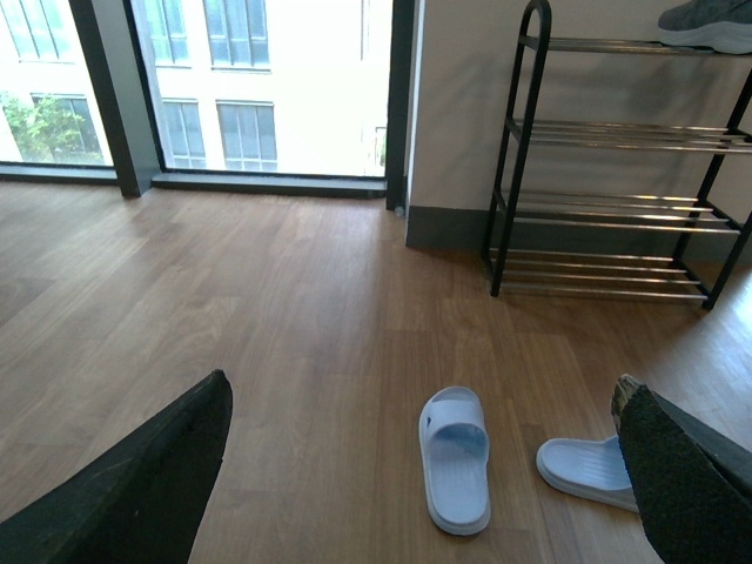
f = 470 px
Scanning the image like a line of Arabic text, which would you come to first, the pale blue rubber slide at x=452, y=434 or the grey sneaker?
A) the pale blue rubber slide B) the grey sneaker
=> B
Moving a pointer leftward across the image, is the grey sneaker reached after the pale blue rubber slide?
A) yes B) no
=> B
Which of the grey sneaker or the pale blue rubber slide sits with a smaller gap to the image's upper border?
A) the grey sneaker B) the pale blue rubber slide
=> A
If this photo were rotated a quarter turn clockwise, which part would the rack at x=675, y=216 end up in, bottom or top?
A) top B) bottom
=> B
